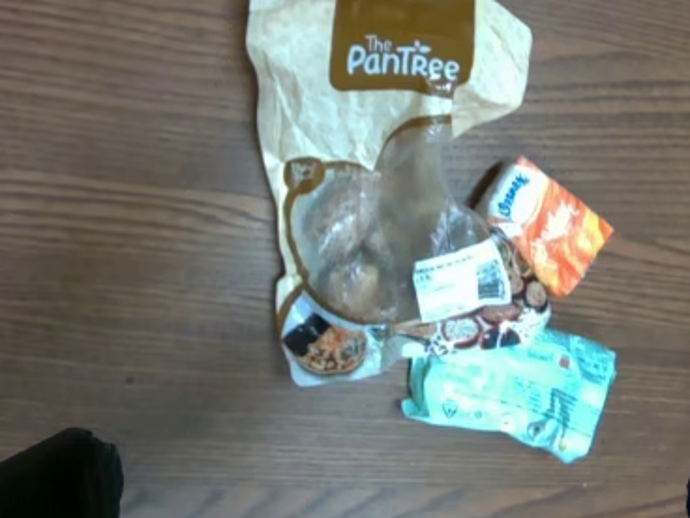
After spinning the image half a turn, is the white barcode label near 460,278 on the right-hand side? no
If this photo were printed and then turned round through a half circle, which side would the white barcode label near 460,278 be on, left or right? left
